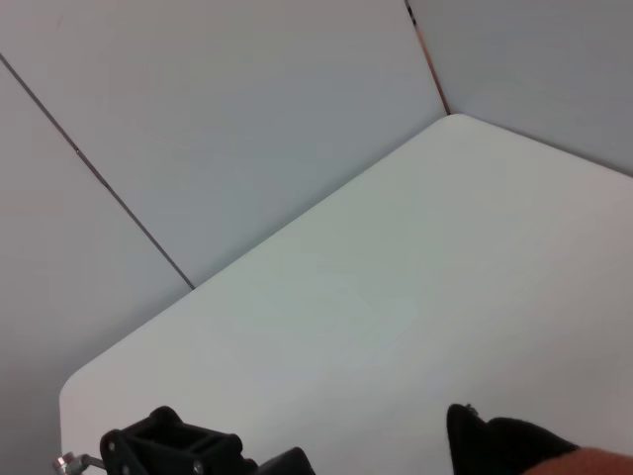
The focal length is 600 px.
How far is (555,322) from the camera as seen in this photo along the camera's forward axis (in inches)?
18.13

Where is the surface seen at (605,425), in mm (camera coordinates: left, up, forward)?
(-180, -119, 386)

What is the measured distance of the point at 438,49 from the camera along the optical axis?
718mm

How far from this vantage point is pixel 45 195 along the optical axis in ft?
2.11

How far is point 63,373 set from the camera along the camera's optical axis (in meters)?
0.74

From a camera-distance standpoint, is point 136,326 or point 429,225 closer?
point 429,225

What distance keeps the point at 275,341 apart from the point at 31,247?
29.5 centimetres

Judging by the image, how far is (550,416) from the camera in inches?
16.03

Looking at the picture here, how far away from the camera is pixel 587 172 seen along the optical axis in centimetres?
56.9

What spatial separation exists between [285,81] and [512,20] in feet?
0.84

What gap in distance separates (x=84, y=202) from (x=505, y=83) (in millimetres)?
472

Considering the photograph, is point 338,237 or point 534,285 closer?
point 534,285

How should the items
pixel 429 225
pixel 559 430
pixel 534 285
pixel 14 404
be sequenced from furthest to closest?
1. pixel 14 404
2. pixel 429 225
3. pixel 534 285
4. pixel 559 430

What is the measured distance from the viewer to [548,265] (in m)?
0.51

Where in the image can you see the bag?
(496,440)

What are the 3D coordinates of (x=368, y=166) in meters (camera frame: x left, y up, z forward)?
(-0.059, 0.095, 0.786)

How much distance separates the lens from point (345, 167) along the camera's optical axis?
0.77 meters

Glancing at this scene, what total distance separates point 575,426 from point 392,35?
499mm
